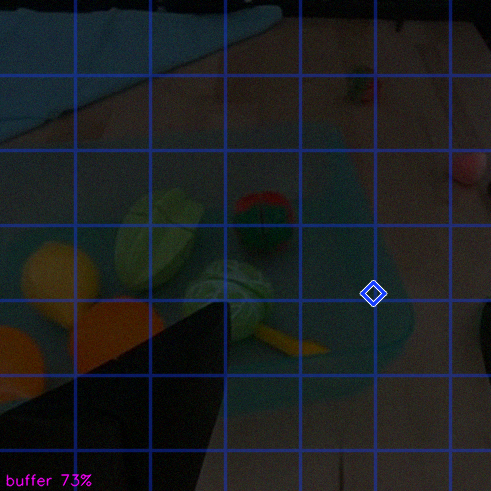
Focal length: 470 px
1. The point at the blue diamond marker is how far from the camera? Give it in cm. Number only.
28.2
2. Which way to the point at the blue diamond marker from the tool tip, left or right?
right
